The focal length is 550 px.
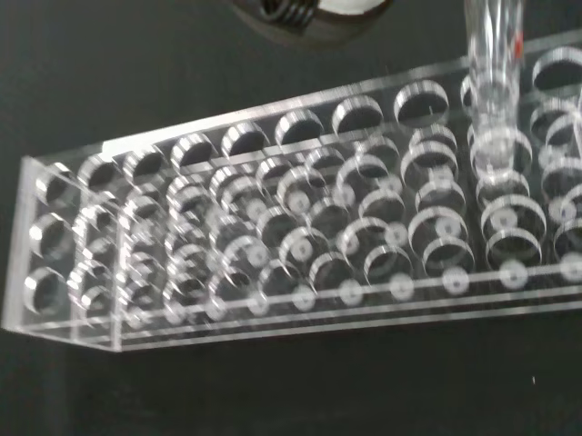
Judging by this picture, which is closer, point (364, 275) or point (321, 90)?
point (364, 275)

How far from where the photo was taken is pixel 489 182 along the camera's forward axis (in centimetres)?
25.6

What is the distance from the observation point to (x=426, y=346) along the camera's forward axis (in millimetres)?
246

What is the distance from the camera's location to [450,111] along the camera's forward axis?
0.898 feet

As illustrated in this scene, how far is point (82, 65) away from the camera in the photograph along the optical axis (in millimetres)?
382

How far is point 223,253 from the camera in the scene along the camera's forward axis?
0.965 feet

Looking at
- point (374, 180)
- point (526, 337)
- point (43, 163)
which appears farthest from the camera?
point (43, 163)

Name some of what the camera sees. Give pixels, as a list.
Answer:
- tube (491,82)

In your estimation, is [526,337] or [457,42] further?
[457,42]

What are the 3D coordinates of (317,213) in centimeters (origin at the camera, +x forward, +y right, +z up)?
(28.2, 1.2, 0.2)

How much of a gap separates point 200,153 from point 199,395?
132mm

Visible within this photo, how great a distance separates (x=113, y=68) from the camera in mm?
371

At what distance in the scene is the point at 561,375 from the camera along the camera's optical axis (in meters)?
0.225

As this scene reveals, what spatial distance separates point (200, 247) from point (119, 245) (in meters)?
0.053

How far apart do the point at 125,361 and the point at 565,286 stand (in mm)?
216

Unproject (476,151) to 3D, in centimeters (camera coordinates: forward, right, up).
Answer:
(25.8, 8.4, 3.1)

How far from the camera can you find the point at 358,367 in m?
0.253

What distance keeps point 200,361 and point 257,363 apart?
0.103 ft
